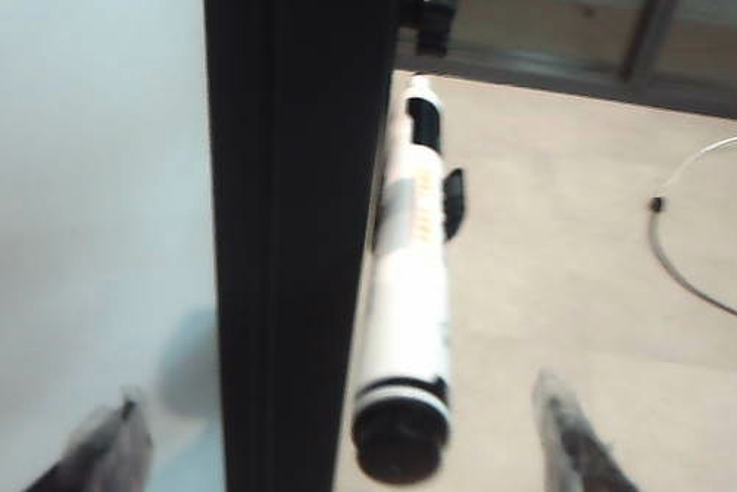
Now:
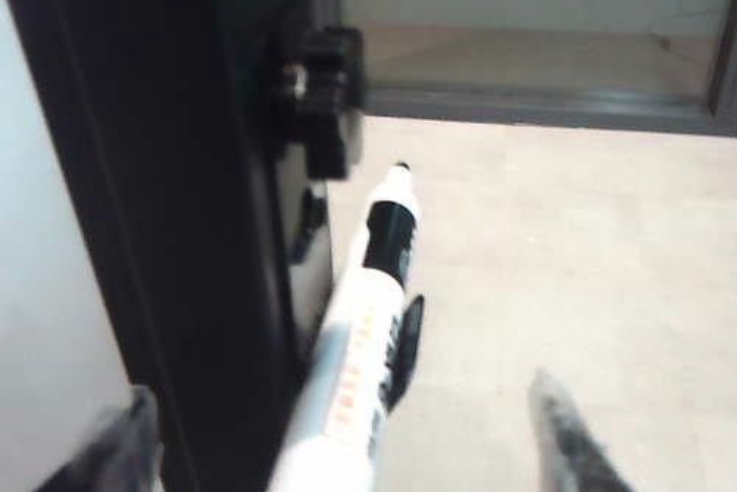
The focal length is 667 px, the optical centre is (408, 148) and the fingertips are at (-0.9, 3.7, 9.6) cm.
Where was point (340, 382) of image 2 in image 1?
[415, 216]
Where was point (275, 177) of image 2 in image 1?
[394, 47]
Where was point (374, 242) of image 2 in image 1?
[418, 126]
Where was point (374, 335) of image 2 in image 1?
[432, 189]
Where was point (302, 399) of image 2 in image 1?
[384, 227]
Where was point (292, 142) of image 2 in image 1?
[402, 26]
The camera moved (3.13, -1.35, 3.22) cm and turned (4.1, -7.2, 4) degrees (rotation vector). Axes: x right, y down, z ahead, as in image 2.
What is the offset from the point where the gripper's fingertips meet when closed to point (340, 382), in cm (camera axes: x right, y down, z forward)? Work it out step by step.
Same point in image 1: (415, 216)
Lens distortion: small
Corrected for the turn = (415, 216) rotated by (-4.1, 7.2, -4) degrees = (506, 262)
Disparity in x = 506 − 340 = 166 px
Pixels from centre = 506 − 408 = 98 px
Depth = (focal length × move right − pixels from centre × move ahead) ÷ disparity = (667 × 3.13 − 98 × 3.22) ÷ 166 = (2087.71 − 315.56) ÷ 166 = 1772.15 ÷ 166 = 10.7 cm
Right of the camera = (x − centre x) × depth ÷ focal length = (340 − 408) × 10.7 ÷ 667 = -1.1 cm
Down from the camera = (y − centre y) × depth ÷ focal length = (382 − 148) × 10.7 ÷ 667 = 3.8 cm
From the fingertips = (right, down, depth) − fingertips = (-1.1, 3.8, 10.7) − (-0.9, 3.7, 9.6) = (-0.2, 0.1, 1.1) cm
Would the fingertips close on that exact spot? maybe
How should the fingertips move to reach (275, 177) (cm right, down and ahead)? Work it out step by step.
Same point in image 1: (394, 47)
Lens distortion: small
Corrected for the turn = (394, 47) rotated by (-4.1, 7.2, -4) degrees = (472, 93)
Disparity in x = 472 − 275 = 197 px
Pixels from centre = 472 − 408 = 64 px
Depth = (focal length × move right − pixels from centre × move ahead) ÷ disparity = (667 × 3.13 − 64 × 3.22) ÷ 197 = (2087.71 − 206.08) ÷ 197 = 1881.63 ÷ 197 = 9.6 cm
Right of the camera = (x − centre x) × depth ÷ focal length = (275 − 408) × 9.6 ÷ 667 = -1.9 cm
Down from the camera = (y − centre y) × depth ÷ focal length = (177 − 148) × 9.6 ÷ 667 = 0.4 cm
From the fingertips = (right, down, depth) − fingertips = (-1.9, 0.4, 9.6) − (-0.9, 3.7, 9.6) = (-1.0, -3.3, 0.0) cm
Would the fingertips close on that exact spot? no
